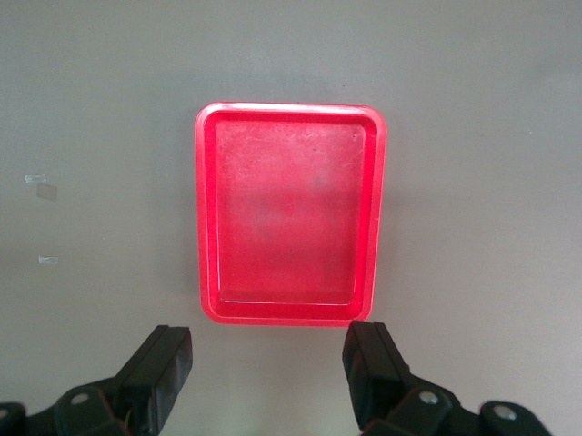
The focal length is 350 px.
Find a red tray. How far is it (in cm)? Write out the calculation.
Pixel: (289, 174)
Edges: (287, 324), (291, 104)
Size in pixels = sqrt((291 - 287)^2 + (324 - 104)^2) = 220 px
Real size ≈ 33.0 cm
Distance = focal length * real size / size in pixels = 350 * 33.0 / 220 = 52.5 cm
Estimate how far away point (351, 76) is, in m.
0.491
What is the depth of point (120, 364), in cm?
60.6
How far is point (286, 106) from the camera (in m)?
0.484
